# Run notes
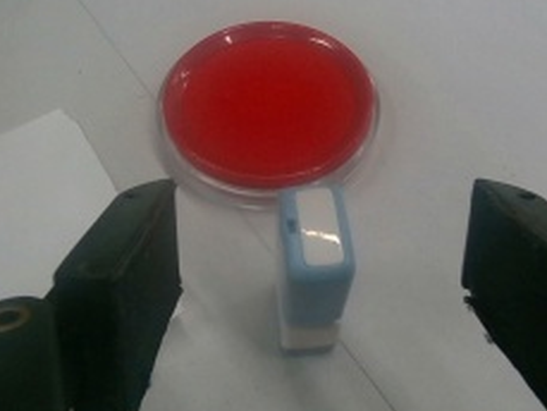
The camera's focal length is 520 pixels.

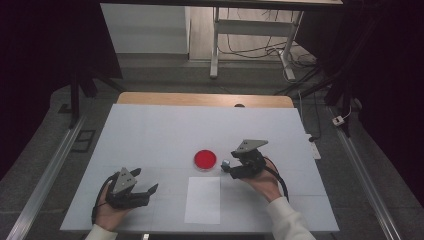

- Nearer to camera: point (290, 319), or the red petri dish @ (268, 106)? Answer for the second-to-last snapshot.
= point (290, 319)
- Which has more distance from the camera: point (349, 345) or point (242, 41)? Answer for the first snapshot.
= point (242, 41)
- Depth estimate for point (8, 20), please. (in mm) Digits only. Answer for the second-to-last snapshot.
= 229
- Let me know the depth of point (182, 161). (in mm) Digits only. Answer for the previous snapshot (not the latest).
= 179
